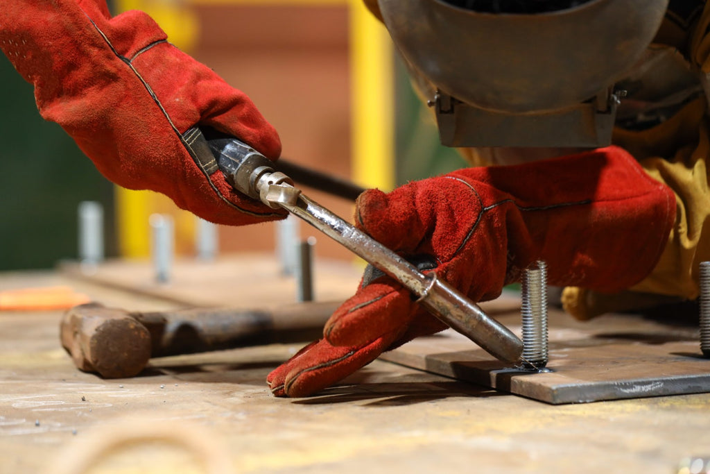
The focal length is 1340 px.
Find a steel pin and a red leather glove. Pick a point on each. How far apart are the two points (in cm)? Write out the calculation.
Steel pin: pixel (534, 316), depth ≈ 94.7 cm
Red leather glove: pixel (492, 246), depth ≈ 95.5 cm
Difference in the image plane ≈ 5.7 cm
Depth difference = 95.5 − 94.7 = 0.8 cm
Total distance = √(difference in the image plane² + depth difference²) = √(5.7² + 0.8²) = 5.8 cm
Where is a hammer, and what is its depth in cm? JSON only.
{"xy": [179, 332], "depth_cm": 109.3}
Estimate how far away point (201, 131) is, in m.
1.010
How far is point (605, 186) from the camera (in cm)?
101.9
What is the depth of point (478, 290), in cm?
95.8
